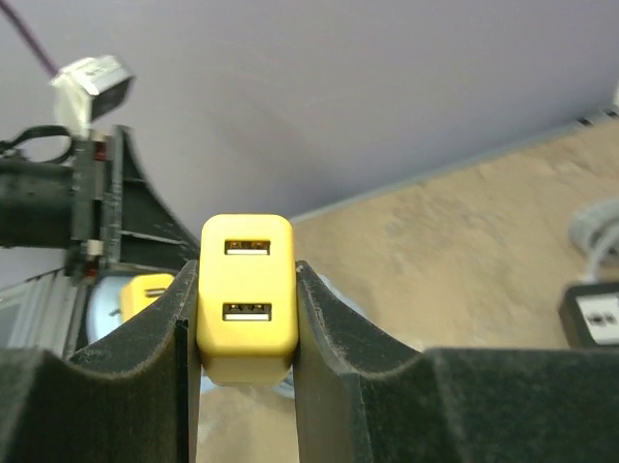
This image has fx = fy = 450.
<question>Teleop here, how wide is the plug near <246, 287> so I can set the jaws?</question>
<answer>24 mm</answer>
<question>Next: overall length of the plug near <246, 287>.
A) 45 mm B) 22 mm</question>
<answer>A</answer>
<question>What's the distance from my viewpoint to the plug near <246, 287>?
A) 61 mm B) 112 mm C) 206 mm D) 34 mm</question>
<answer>B</answer>
